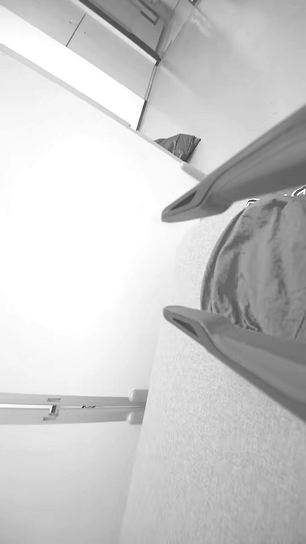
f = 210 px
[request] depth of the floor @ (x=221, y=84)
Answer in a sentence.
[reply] The z-distance from the camera to the floor @ (x=221, y=84) is 52.7 inches.
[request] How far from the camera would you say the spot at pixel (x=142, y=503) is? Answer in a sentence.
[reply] The distance between the camera and the spot at pixel (x=142, y=503) comes out to 13.6 inches.
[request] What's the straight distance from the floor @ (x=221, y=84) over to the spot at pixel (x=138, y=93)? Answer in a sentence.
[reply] The real-world distance between the floor @ (x=221, y=84) and the spot at pixel (x=138, y=93) is approximately 70.9 inches.
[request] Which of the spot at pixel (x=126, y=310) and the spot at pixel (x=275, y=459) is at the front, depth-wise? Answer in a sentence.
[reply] The spot at pixel (x=126, y=310) and the spot at pixel (x=275, y=459) differ in depth, and the closer of them is the spot at pixel (x=275, y=459).
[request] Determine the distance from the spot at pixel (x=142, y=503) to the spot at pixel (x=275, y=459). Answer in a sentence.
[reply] The 3D distance between the spot at pixel (x=142, y=503) and the spot at pixel (x=275, y=459) comes to 11.3 inches.
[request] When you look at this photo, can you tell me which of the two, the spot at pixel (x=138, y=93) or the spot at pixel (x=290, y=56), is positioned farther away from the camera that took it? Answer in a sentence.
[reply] Between the spot at pixel (x=290, y=56) and the spot at pixel (x=138, y=93), the one that lies farther from the camera is the spot at pixel (x=138, y=93).
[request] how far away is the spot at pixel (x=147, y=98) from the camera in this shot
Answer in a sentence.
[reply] From where the picture was taken, the spot at pixel (x=147, y=98) is about 112.3 inches away.
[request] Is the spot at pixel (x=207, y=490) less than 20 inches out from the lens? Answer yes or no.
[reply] Yes
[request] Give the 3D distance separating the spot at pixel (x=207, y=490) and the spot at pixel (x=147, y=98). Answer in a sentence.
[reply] The straight-line distance between the spot at pixel (x=207, y=490) and the spot at pixel (x=147, y=98) is 147.9 inches.
